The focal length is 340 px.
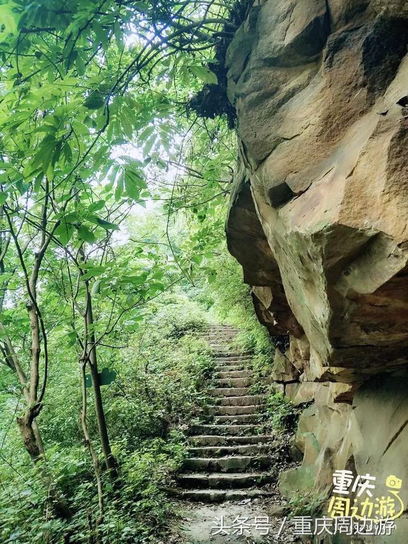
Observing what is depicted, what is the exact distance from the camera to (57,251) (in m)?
4.59

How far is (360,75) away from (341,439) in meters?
3.62

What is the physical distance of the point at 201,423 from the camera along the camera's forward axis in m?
6.86

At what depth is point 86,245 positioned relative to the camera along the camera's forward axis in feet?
15.2

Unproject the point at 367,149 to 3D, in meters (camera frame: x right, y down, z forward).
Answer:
(0.81, -0.61, 1.70)

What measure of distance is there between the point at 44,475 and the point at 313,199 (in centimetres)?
372

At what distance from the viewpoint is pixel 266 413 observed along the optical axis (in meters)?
6.81

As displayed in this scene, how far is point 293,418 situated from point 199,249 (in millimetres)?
3664

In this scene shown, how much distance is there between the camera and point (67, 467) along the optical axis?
13.7 ft

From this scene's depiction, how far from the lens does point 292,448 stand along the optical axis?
18.1 feet

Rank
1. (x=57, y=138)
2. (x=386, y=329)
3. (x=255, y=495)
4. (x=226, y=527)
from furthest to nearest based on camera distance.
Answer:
(x=255, y=495)
(x=226, y=527)
(x=386, y=329)
(x=57, y=138)

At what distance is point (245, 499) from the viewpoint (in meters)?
4.89

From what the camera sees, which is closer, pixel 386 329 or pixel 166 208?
pixel 386 329

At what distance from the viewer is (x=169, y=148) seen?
2.19 metres

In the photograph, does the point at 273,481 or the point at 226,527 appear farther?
the point at 273,481

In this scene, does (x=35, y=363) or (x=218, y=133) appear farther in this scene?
(x=218, y=133)

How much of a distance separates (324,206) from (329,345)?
39.4 inches

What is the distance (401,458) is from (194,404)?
17.2 feet

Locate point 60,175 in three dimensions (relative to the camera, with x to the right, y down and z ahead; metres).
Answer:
(-1.10, -0.74, 2.63)

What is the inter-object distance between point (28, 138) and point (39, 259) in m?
1.23

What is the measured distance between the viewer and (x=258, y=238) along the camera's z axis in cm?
408

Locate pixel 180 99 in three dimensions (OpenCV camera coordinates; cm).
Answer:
(-31, -223, 444)

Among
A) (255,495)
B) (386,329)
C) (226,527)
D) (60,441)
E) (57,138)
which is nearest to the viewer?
(57,138)
